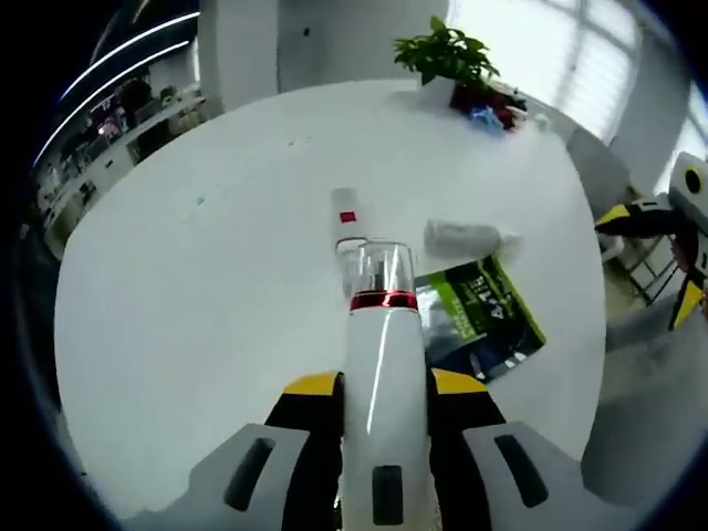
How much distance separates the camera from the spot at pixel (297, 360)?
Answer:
I'd estimate 16.9 cm.
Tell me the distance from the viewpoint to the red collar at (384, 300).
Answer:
Roughly 12.1 cm.
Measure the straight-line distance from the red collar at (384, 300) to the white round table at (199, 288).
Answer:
roughly 20.1 cm
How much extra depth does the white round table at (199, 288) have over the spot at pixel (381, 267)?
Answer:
5.9 cm more distance.
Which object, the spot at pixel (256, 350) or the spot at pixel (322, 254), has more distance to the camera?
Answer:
That would be the spot at pixel (322, 254).
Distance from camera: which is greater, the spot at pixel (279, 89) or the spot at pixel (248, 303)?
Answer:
The farther one is the spot at pixel (279, 89).
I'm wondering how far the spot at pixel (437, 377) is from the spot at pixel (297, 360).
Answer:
Just about 11.9 cm.
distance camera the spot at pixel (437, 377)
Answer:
The depth is 9.5 cm.
